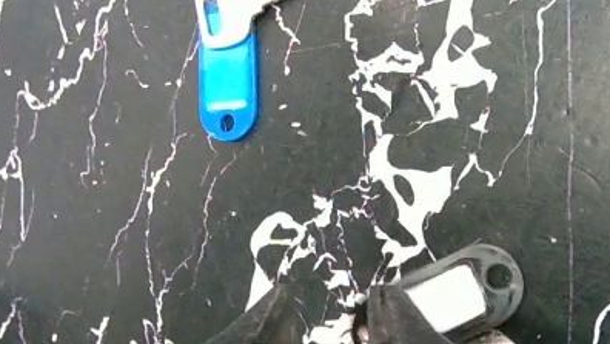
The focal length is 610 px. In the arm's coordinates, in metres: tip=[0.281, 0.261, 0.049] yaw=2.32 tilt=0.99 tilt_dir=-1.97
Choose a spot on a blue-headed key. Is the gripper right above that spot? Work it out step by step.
Blue-headed key: at (230, 0)
Going straight down, the gripper lands at: (393, 282)
Offset right in the image ≈ -0.056 m
Offset up in the image ≈ 0.089 m
Image right, in the arm's axes = (cos(yaw), sin(yaw)) = (cos(2.32), sin(2.32)) = (-0.681, 0.732)
Image up, in the arm's axes = (-sin(yaw), cos(yaw)) = (-0.732, -0.681)
Move = offset right × image right + offset up × image up = -0.056 × (-0.681, 0.732) + 0.089 × (-0.732, -0.681) = (-0.027, -0.102) m
New position = tip + move = (0.281, 0.261) + (-0.027, -0.102) = (0.254, 0.159) m
Distance to move = √((-0.027)² + (-0.102)²) = 0.106 m
Lined up (within 0.02 m)? 0.106 ≥ 0.02, so no
